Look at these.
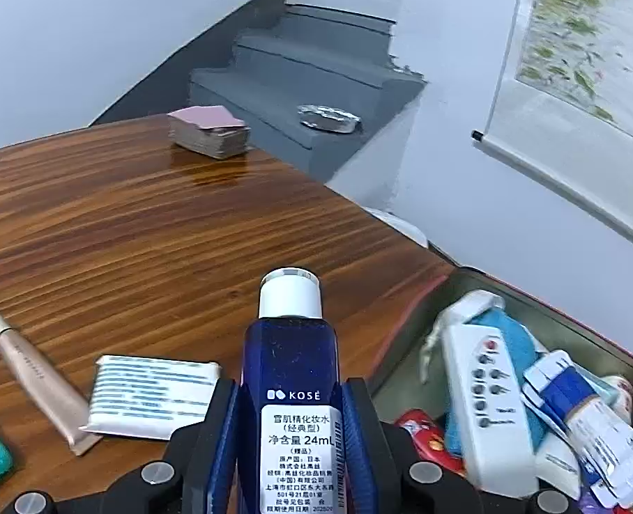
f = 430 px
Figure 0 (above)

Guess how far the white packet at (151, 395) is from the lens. The distance between the lens and the white packet at (151, 395) is 0.214 meters.
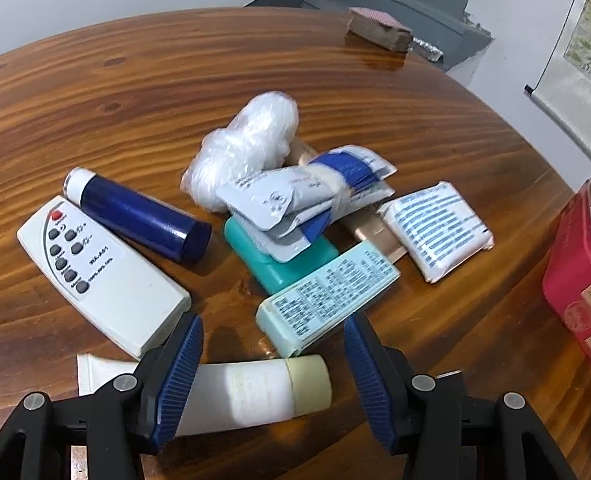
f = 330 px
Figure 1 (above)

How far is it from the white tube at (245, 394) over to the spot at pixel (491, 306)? Straight-line distance, the white tube at (245, 394) to the spot at pixel (491, 306): 0.159 meters.
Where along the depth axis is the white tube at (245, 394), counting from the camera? From where the picture was taken, the white tube at (245, 394) is about 0.103 meters away.
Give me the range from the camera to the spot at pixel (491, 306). Seen from the camera, the spot at pixel (491, 306) lies at a depth of 0.175 meters.
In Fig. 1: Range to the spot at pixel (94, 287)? The camera is separated from the spot at pixel (94, 287) by 0.121 meters.
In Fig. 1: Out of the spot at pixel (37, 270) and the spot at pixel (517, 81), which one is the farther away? Of the pair the spot at pixel (37, 270) and the spot at pixel (517, 81), the one farther out is the spot at pixel (517, 81).
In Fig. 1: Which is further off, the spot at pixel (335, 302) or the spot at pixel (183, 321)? Between the spot at pixel (335, 302) and the spot at pixel (183, 321), the greater distance from the camera belongs to the spot at pixel (335, 302).
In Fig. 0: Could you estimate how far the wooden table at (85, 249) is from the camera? From where the picture was taken, the wooden table at (85, 249) is about 0.340 meters away.
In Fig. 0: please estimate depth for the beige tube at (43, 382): Relative to the camera, the beige tube at (43, 382) sits at a depth of 0.210 meters.
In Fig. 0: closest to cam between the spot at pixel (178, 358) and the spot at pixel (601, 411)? Of the spot at pixel (178, 358) and the spot at pixel (601, 411), the one in front from the camera's view is the spot at pixel (601, 411).
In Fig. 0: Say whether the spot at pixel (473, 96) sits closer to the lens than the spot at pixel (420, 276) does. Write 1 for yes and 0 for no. 0
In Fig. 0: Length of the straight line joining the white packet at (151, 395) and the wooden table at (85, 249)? The real-world distance between the white packet at (151, 395) and the wooden table at (85, 249) is approximately 0.189 meters.
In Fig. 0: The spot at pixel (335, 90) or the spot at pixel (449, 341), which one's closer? Of the spot at pixel (449, 341) and the spot at pixel (335, 90), the one in front from the camera's view is the spot at pixel (449, 341).
